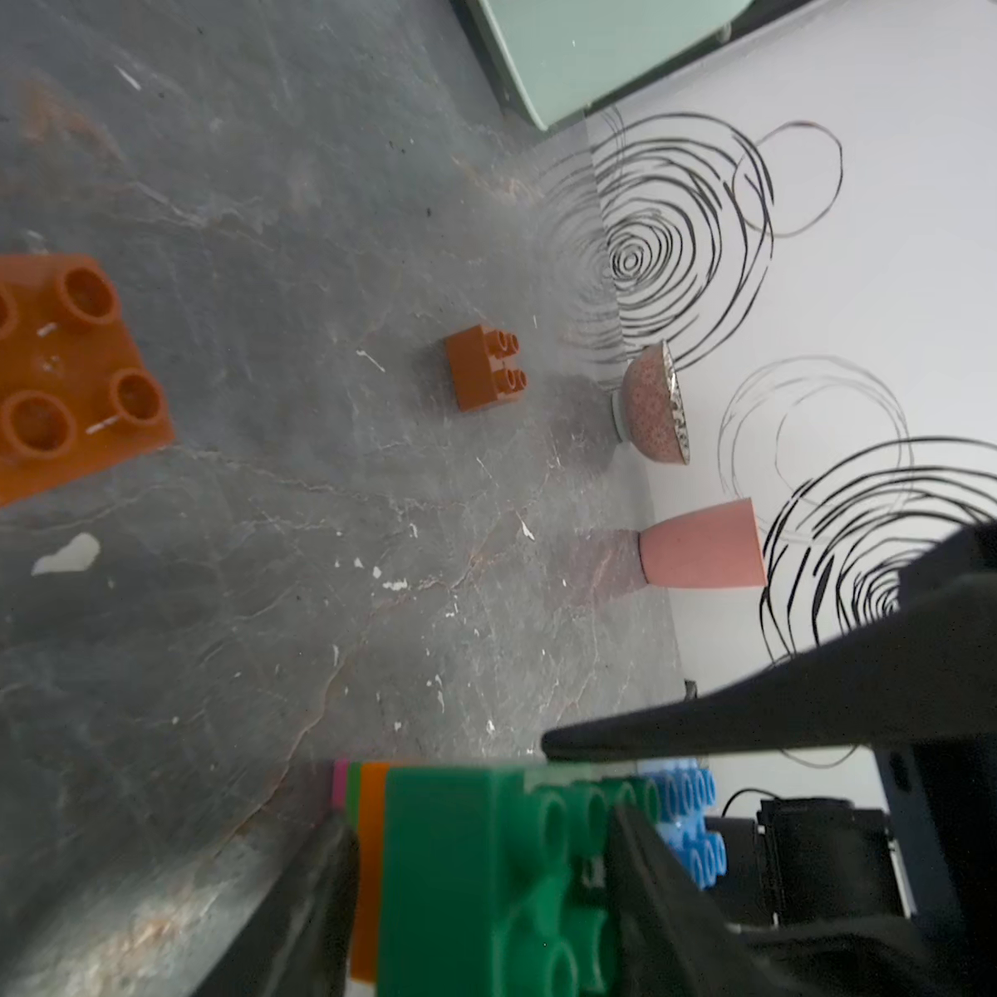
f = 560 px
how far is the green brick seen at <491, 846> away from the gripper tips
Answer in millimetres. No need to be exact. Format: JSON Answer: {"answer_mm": 25}
